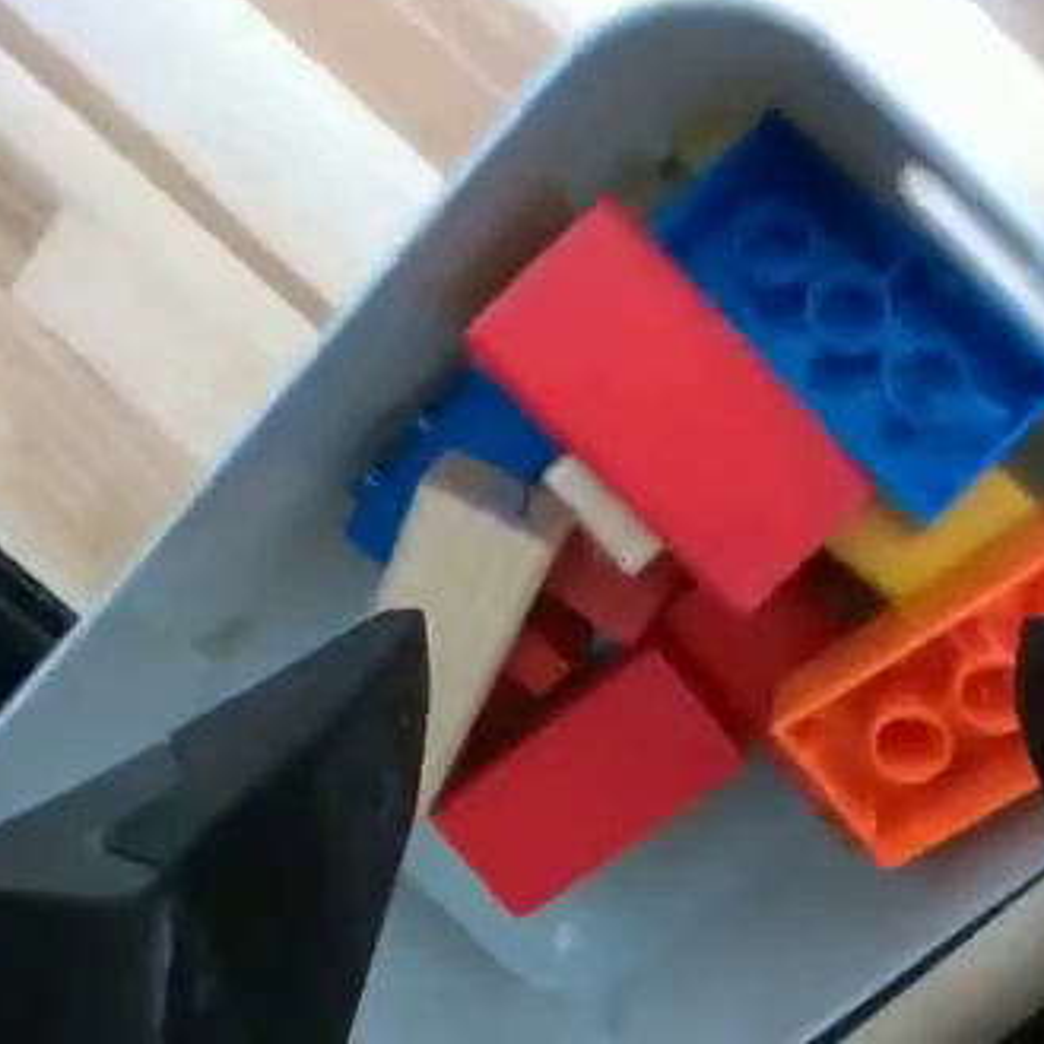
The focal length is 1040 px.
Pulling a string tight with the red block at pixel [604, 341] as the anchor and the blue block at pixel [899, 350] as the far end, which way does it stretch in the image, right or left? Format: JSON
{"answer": "right"}

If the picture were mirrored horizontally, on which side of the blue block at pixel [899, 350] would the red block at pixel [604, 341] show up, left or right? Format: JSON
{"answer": "right"}

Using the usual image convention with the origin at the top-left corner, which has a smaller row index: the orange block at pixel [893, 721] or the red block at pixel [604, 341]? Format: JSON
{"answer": "the red block"}

